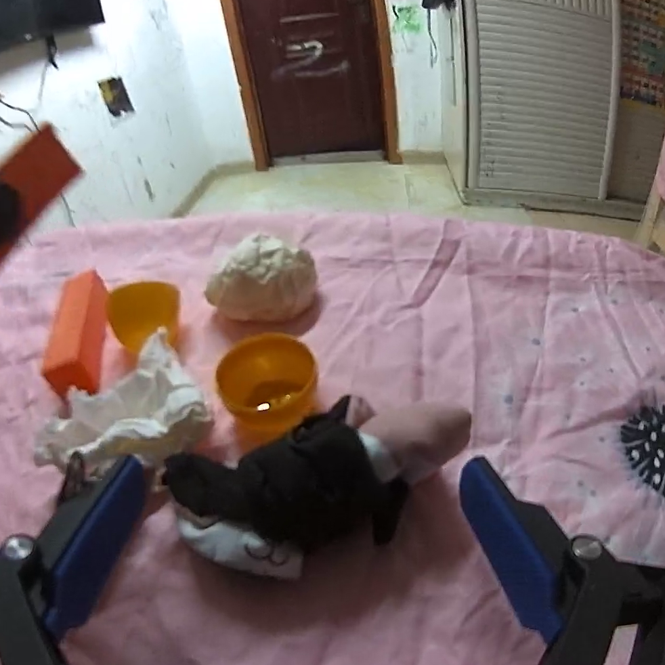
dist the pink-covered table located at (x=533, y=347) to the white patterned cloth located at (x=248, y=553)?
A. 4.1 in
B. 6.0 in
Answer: B. 6.0 in
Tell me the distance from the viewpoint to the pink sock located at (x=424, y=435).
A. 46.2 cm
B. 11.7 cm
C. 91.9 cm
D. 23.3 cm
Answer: B. 11.7 cm
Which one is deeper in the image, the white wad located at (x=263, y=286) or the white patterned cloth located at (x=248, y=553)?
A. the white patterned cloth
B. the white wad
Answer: B. the white wad
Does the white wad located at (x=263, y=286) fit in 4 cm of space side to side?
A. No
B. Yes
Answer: A. No
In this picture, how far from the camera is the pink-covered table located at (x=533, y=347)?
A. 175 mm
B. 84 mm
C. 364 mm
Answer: A. 175 mm
